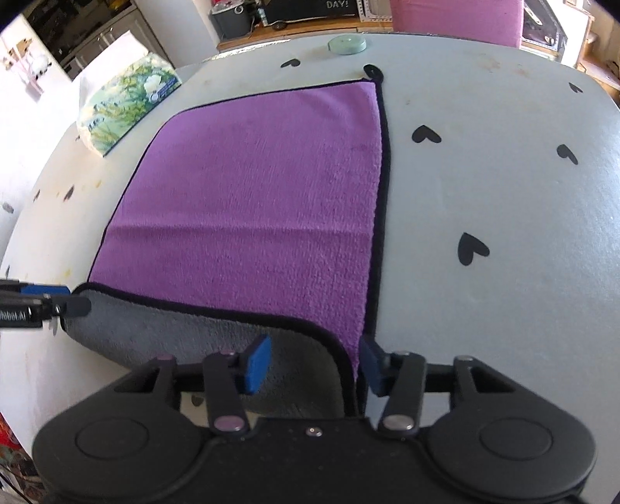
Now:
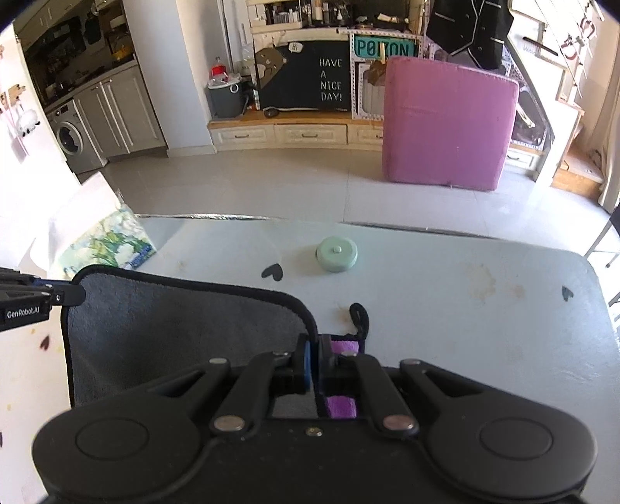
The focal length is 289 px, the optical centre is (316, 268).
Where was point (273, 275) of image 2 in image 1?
[291, 64]
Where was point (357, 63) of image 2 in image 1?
out of view
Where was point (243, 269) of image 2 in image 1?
[263, 67]
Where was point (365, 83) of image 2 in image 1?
out of view
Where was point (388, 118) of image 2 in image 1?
[395, 15]
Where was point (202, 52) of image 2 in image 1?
out of view
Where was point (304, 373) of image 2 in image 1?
on the gripper
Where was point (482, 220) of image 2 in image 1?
hidden
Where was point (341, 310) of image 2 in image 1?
[355, 72]
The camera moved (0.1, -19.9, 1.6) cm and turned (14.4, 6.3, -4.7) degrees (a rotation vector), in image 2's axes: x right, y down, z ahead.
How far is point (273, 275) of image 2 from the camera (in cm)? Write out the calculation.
In image 1: (291, 64)
Lens distortion: too large to triangulate
Estimated depth ≈ 35.3 cm
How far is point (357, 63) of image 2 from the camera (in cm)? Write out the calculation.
In image 1: out of view, so can't triangulate
Estimated depth ≈ 131.6 cm
